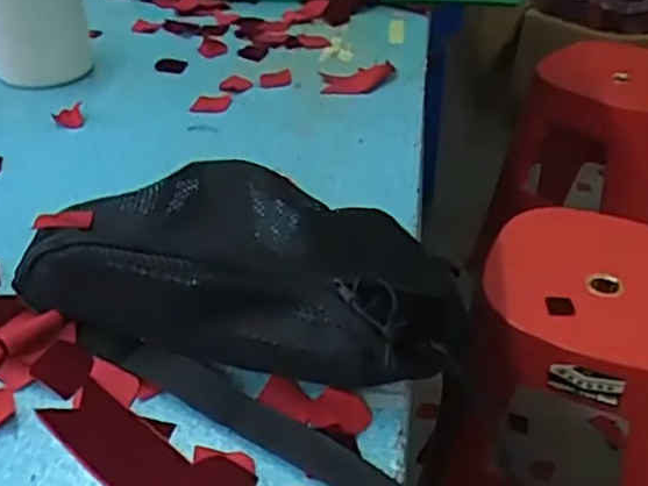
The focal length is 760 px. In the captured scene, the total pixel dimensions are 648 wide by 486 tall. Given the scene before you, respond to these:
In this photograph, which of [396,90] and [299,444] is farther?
[396,90]

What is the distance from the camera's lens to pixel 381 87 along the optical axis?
2.535 ft

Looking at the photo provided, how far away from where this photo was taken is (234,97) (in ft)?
2.513

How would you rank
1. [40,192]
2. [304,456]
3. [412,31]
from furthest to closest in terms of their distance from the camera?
[412,31] > [40,192] > [304,456]

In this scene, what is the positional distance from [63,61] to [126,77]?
0.213 ft

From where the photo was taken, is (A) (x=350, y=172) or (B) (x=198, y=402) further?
(A) (x=350, y=172)

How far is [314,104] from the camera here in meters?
0.754

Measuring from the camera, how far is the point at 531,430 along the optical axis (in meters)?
1.354

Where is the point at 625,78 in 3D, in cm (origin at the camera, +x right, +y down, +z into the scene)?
(55.7, -30.5, 140.2)

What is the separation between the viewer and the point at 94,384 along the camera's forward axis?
44.3cm

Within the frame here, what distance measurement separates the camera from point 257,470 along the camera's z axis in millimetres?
404

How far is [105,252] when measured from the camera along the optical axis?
17.27 inches

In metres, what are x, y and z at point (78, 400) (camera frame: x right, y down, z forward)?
(-0.140, 0.090, 0.435)

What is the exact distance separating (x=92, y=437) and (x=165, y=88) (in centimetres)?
45.7

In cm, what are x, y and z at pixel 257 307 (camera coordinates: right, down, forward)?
(-3.8, 3.6, 42.9)

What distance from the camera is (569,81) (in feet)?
4.314

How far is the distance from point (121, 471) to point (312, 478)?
0.327 feet

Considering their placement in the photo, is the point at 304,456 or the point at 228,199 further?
the point at 228,199

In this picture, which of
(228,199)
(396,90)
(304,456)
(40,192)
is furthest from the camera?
(396,90)

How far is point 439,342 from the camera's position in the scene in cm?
46.0

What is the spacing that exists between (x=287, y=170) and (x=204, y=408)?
10.90 inches

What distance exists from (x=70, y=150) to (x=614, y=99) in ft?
3.212

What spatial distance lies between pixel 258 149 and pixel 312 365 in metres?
0.289
